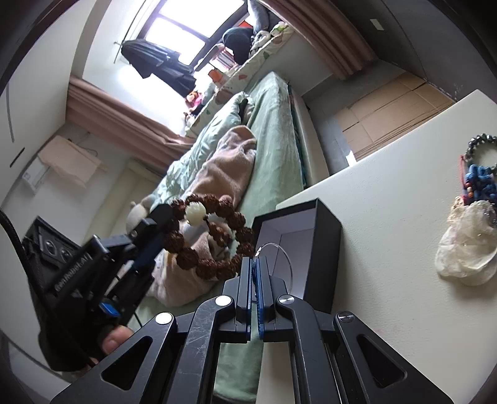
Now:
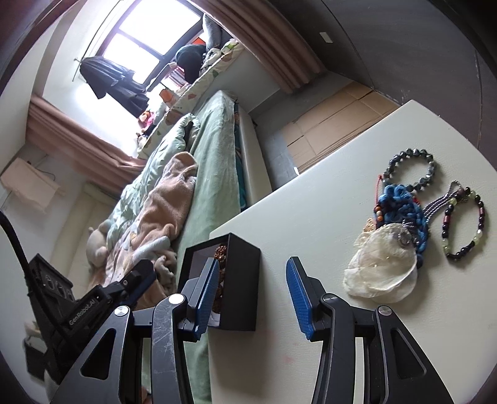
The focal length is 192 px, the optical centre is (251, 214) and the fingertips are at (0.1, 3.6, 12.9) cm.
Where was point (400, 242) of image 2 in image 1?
[488, 220]
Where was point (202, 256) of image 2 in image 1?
[273, 228]
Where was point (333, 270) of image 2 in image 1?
[423, 248]
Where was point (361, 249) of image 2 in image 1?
[454, 225]
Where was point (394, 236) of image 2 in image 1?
[483, 214]
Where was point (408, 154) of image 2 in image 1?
[483, 139]
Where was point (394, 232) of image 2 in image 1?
[484, 210]
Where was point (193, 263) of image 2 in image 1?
[261, 234]
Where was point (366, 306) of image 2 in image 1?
[454, 288]
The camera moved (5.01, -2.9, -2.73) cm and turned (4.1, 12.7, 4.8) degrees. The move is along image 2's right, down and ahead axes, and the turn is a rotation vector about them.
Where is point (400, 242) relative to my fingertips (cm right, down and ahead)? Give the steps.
In image 1: (488, 220)
Lens distortion: too large to triangulate
Depth ≈ 12.6 cm
Right of the camera ≈ 12.7 cm
Down from the camera ≈ 2.4 cm
From the fingertips = (right, down, depth) − fingertips = (12.7, 2.4, 12.6) − (0.1, 3.6, 12.9) = (12.6, -1.2, -0.3) cm
Is that point where the fingertips would close? no
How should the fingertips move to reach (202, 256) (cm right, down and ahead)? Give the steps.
In image 1: (273, 228)
Lens distortion: small
Without the rotation = (273, 228) rotated by (-4.1, -12.7, -4.8) degrees = (232, 242)
Disparity in x = 232 − 202 = 30 px
Pixels from centre = 232 − 251 = -19 px
Depth = (focal length × move right − pixels from centre × move ahead) / disparity = (192 × 5.01 − (-19) × (-2.73)) / 30 = (961.92 − 51.87) / 30 = 910.05 / 30 = 30.3 cm
Right of the camera ≈ -7.9 cm
Down from the camera ≈ 6.9 cm
From the fingertips = (right, down, depth) − fingertips = (-7.9, 6.9, 30.3) − (0.1, 3.6, 12.9) = (-8.0, 3.3, 17.4) cm
Is that point where the fingertips would close? no
